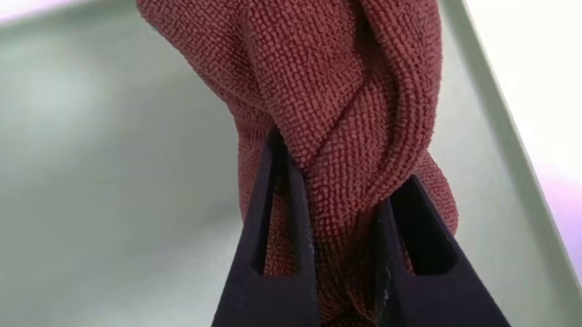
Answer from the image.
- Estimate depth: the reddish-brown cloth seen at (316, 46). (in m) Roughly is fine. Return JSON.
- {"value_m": 0.10}
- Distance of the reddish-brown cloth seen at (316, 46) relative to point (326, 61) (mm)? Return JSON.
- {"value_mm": 4}
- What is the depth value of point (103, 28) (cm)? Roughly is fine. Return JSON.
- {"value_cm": 23}
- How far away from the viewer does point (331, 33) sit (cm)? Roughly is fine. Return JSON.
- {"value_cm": 10}
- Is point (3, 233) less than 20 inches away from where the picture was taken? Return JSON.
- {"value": true}
